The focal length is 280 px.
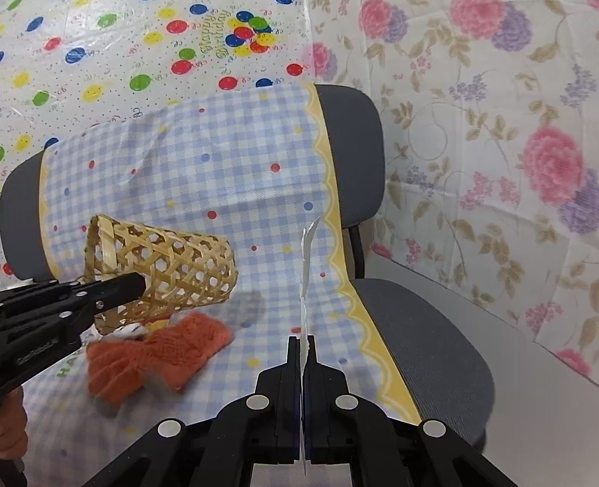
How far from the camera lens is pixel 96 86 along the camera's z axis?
18.19 inches

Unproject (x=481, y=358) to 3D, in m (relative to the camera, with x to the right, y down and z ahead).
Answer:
(0.206, 0.122, 0.249)

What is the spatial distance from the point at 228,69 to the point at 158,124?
305 millimetres

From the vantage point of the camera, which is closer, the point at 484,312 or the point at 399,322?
the point at 399,322

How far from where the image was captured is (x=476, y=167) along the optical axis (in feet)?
1.274

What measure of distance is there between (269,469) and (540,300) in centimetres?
43.5

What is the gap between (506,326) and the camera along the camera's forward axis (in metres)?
0.375

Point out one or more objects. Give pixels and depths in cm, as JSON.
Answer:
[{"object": "blue checked cloth", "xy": [223, 193], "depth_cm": 44.5}, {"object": "orange knitted glove", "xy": [159, 353], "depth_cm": 26.8}]

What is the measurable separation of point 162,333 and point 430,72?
593 millimetres

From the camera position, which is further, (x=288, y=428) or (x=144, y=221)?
(x=144, y=221)

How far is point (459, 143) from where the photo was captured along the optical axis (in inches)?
15.97

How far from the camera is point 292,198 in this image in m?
0.461

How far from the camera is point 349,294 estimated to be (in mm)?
421

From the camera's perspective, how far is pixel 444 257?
0.493 meters

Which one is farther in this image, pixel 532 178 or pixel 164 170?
pixel 164 170

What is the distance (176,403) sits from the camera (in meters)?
0.229

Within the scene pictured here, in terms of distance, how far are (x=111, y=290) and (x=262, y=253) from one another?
34.0 centimetres

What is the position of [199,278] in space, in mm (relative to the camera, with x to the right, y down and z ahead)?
(-89, 29, 237)
